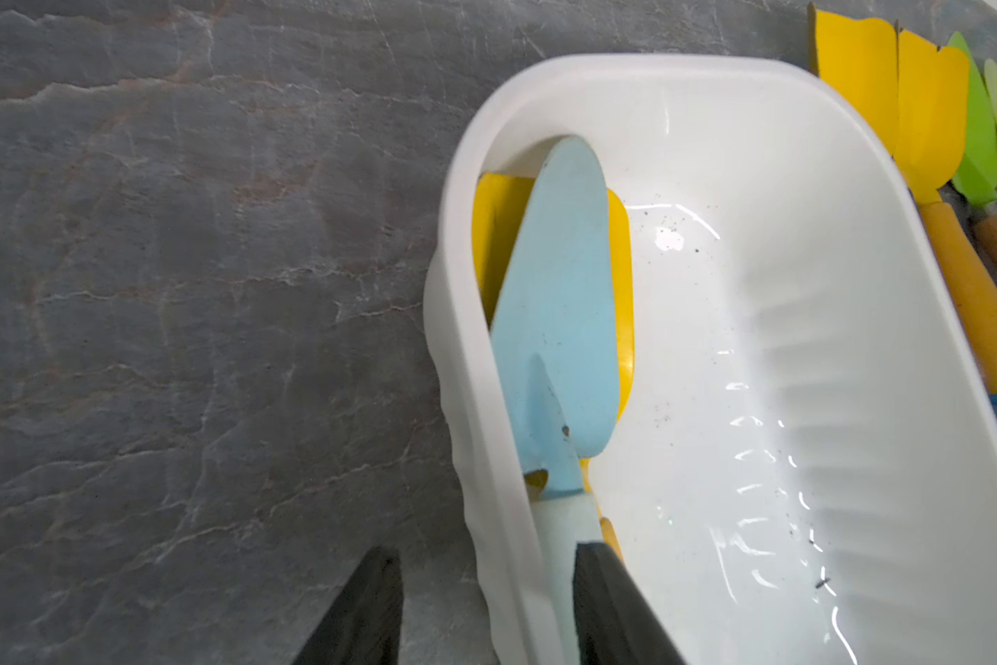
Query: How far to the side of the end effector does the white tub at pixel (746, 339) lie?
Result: right: 11.6 centimeters
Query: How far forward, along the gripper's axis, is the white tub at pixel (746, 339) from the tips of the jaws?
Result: 11.2 centimeters
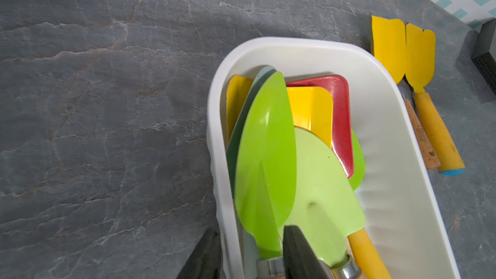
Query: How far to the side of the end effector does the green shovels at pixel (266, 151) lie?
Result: right: 1.2 centimeters
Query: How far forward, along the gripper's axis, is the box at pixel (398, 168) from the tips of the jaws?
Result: 8.5 centimeters
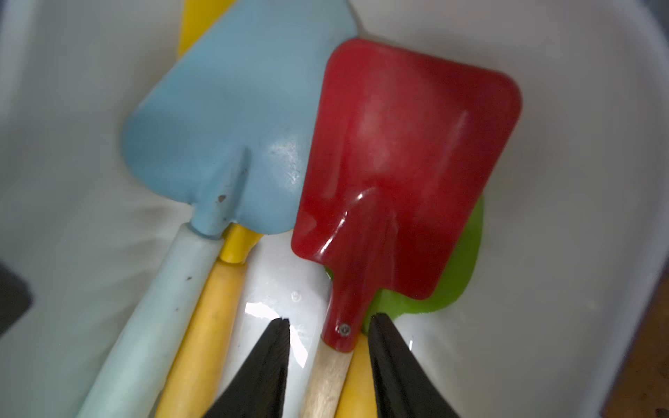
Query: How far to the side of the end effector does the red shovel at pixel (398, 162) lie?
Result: right: 2.7 centimeters
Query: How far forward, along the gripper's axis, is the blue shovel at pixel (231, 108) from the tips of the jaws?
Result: 3.7 centimeters
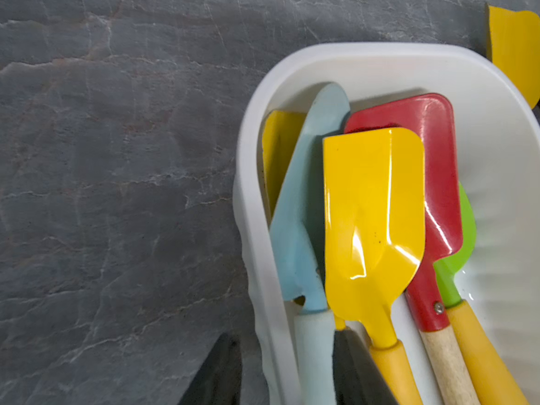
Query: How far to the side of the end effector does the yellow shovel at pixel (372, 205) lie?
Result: right: 4.2 centimeters
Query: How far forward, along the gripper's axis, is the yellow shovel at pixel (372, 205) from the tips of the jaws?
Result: 5.8 centimeters
